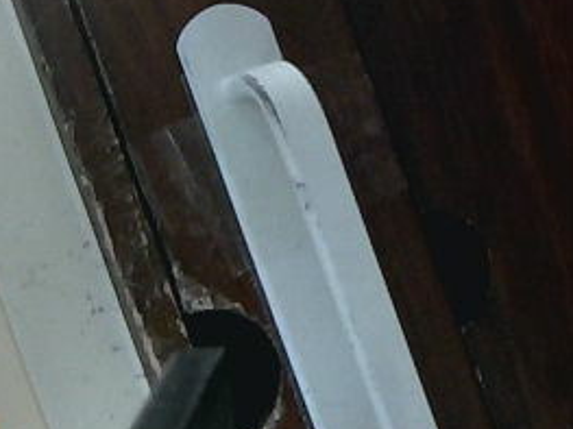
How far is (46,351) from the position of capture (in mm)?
289

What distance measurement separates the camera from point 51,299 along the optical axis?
290 mm

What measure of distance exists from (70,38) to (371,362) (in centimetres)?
12.0

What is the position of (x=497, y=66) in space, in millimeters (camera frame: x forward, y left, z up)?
(338, -71, 50)

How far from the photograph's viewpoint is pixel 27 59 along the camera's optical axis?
0.948 ft

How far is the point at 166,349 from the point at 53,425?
3.4 centimetres

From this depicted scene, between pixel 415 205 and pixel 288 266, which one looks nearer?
pixel 288 266

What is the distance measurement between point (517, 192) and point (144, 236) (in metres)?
0.124

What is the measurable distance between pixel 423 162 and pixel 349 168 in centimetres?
2.7

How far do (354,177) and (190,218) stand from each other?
5.2cm

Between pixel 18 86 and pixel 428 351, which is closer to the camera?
pixel 18 86

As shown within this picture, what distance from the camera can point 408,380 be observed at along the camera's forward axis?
0.921 ft

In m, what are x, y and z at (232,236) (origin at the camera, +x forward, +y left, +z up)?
(0.300, 0.015, -0.006)

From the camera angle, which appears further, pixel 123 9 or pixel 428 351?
pixel 428 351

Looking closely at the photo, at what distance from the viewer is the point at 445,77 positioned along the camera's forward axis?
330mm

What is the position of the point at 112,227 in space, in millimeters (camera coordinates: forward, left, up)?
(289, 46, -3)

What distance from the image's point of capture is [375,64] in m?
0.321

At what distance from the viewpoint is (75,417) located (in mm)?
290

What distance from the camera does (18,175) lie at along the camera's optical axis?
28.8 cm

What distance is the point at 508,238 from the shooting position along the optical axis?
0.336 m

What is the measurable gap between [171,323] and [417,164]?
9.1cm
